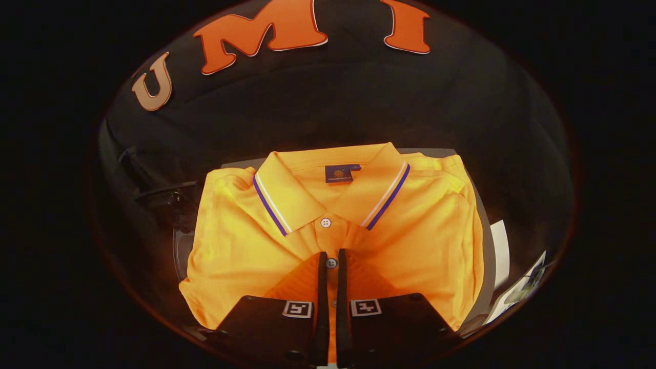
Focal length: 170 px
Q: I need to know which of the collar at (279, 192) and the folded orange-yellow polo shirt at (246, 256) is farther from the camera.
A: collar
Q: I need to know which of the small blue label at (339, 173) and the square black-and-white marker at (298, 309) is farther from the camera.
A: small blue label
Q: I need to know which of the spot at pixel (364, 124) and the spot at pixel (348, 294) is farther from the camera.
A: spot at pixel (364, 124)
Q: I need to know which of the spot at pixel (389, 117) and the spot at pixel (408, 224) is farther from the camera.
A: spot at pixel (389, 117)
Q: I need to know which of the spot at pixel (287, 88) and the spot at pixel (394, 140) is farther from the camera.
A: spot at pixel (394, 140)
Q: How far back from the lens is the spot at pixel (229, 217), in centimetres? No need to be exact. Leave out the unit.
A: 20
